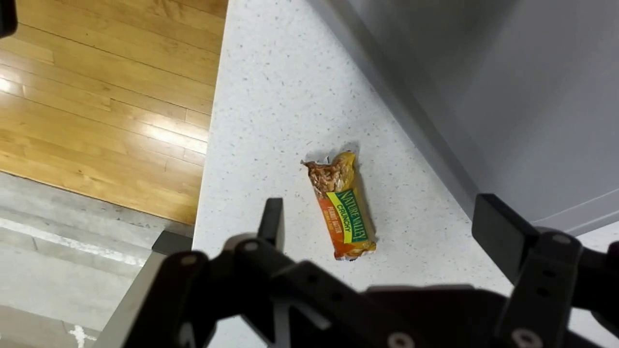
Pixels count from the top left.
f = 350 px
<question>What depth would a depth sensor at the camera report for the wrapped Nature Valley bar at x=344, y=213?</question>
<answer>325 mm</answer>
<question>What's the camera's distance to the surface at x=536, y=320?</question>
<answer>74 mm</answer>
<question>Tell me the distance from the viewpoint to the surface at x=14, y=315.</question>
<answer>2188 mm</answer>
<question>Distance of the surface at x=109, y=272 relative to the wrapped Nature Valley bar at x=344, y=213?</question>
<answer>1949 mm</answer>
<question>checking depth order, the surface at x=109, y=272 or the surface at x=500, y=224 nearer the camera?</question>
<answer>the surface at x=500, y=224</answer>
